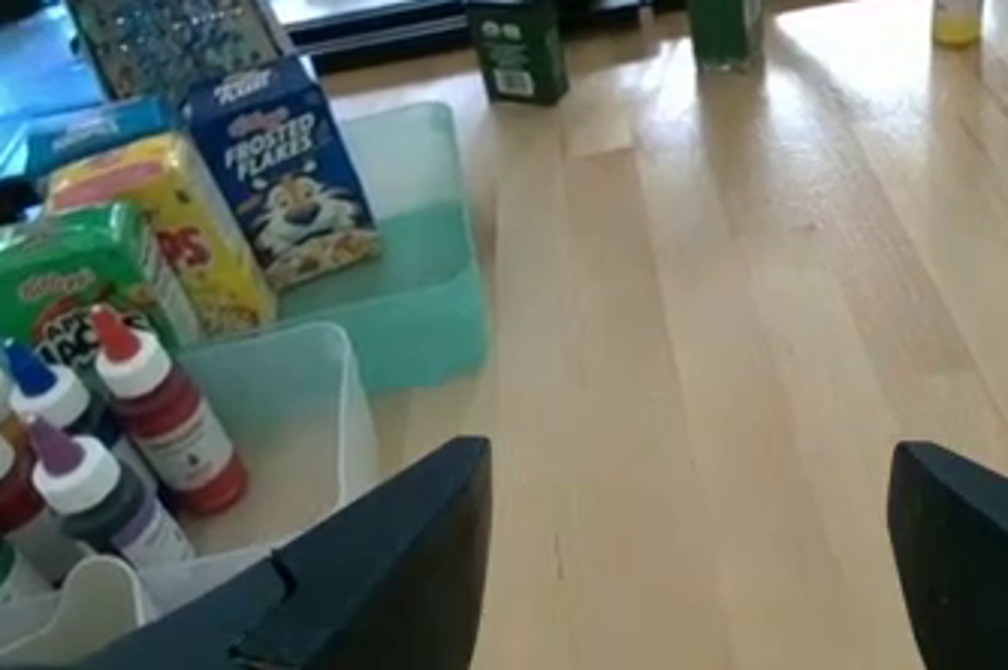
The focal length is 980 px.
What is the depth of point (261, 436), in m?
0.498
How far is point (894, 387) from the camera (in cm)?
46.6
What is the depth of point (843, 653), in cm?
37.2
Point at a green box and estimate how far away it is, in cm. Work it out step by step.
Position in the image: (67, 261)
Opposite edges: (65, 211), (93, 356)
Apparent span = sqrt((93 - 65)^2 + (356 - 211)^2) = 148 px
Actual span: about 6.9 cm
Distance = focal length * actual span / apparent span = 980 * 6.9 / 148 = 45.7 cm
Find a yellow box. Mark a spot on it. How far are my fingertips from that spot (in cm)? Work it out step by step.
Where the fingertips would meet: at (688, 481), depth: about 11.0 cm
Yellow box: at (149, 176), depth: about 47.4 cm
Ahead = object depth - fingertip depth = 47.4 - 11.0 = 36.4 cm
Right of the fingertips: about -22.8 cm
Down from the fingertips: about -8.5 cm
Total distance = sqrt(ahead^2 + right^2 + down^2) = sqrt(36.4^2 + (-22.8)^2 + (-8.5)^2) = 43.8 cm
